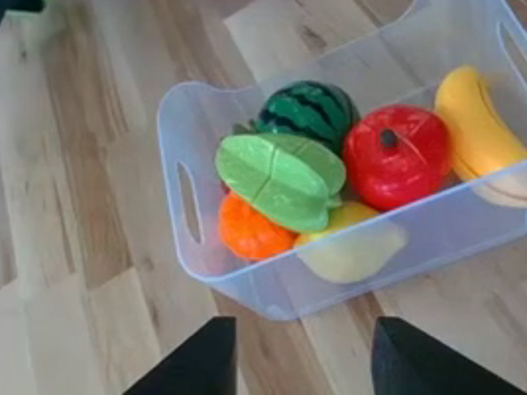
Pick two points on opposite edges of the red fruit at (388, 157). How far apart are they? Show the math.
True span ≈ 5.3 cm
Edge pixels: (349, 171), (448, 138)
Span in pixels = √((448 - 349)² + (171 - 138)²) = 104 px
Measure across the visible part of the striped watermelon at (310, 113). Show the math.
True span ≈ 4.9 cm
Edge pixels: (269, 100), (351, 126)
Span in pixels = √((351 - 269)² + (126 - 100)²) = 86 px
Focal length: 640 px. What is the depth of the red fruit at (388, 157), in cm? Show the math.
Distance = focal length · true span / span in pixels = 640 · 5.3 / 104 = 32.6 cm
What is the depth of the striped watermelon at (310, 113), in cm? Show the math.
Distance = focal length · true span / span in pixels = 640 · 4.9 / 86 = 36.5 cm
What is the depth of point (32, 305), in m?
0.446
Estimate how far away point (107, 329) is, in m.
0.413
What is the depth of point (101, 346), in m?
0.408
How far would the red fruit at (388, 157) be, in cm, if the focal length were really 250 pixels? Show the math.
Distance = focal length · true span / span in pixels = 250 · 5.3 / 104 = 12.7 cm
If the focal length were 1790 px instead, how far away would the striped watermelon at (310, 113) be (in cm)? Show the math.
Distance = focal length · true span / span in pixels = 1790 · 4.9 / 86 = 102.0 cm
